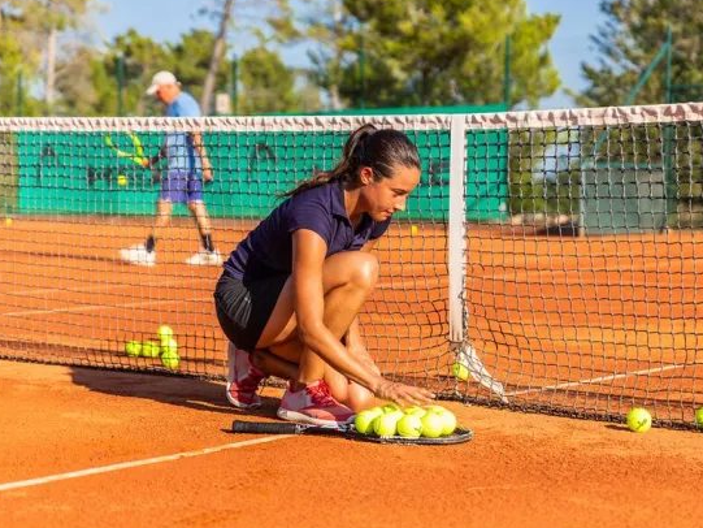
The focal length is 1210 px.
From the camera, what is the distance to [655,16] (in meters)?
36.7

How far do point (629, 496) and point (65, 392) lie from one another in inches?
132

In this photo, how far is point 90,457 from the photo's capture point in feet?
16.1

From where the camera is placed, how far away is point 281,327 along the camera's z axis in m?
5.48

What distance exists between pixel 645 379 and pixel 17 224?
14.7 metres

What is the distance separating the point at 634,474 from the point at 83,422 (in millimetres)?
2545

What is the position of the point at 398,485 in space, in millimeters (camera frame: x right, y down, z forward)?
(171, 808, 4412)

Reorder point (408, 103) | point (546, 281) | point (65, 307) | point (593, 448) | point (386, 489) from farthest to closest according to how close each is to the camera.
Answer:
point (408, 103)
point (546, 281)
point (65, 307)
point (593, 448)
point (386, 489)

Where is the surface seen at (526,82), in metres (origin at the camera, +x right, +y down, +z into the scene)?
(4.52, -4.67, 31.21)

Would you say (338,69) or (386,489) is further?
(338,69)

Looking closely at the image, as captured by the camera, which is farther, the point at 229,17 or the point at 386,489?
the point at 229,17

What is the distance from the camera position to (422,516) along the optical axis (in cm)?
399

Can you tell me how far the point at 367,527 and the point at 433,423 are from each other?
1.35 meters

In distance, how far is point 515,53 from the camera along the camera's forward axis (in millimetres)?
31687

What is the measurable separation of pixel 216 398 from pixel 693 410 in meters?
2.45

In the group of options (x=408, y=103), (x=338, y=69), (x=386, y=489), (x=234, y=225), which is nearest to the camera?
(x=386, y=489)

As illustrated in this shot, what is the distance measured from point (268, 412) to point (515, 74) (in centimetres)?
2584

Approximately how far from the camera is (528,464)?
4.79 metres

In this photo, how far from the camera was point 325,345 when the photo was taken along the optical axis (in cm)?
496

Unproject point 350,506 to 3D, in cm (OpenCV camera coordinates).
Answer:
(0, 83, 413)

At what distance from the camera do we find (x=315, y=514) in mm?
4022

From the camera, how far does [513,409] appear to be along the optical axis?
6036 mm

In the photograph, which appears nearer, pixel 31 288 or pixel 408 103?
pixel 31 288
